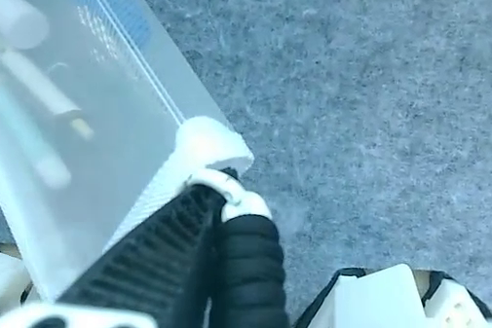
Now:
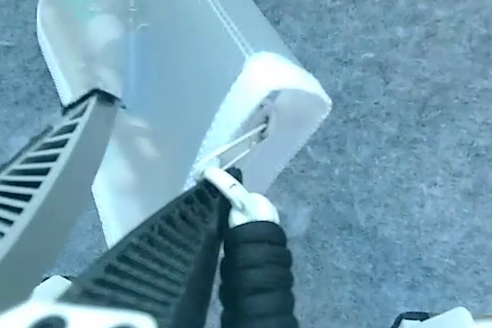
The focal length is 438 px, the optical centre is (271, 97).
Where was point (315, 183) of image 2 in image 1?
[254, 144]
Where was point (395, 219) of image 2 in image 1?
[333, 179]
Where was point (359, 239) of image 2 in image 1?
[298, 200]
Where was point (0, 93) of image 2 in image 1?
out of view
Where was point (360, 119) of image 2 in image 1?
[301, 79]
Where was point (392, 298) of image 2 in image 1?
[329, 255]
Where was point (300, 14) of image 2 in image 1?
out of view
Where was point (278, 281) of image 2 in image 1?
on the gripper
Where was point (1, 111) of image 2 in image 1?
out of view
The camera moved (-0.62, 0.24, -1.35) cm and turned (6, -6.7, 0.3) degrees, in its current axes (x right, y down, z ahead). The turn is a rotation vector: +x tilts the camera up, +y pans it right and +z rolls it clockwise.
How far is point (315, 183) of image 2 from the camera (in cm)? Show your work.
In image 1: (254, 144)
Lens distortion: small
Without the rotation = (254, 144) rotated by (-6, 6.7, -0.3) degrees = (306, 191)
Parallax in x = 306 − 315 = -9 px, too small to triangulate
Depth by eye ≈ 24.9 cm
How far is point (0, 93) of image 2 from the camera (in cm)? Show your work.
In image 1: out of view, so can't triangulate
Depth by eye ≈ 30.3 cm
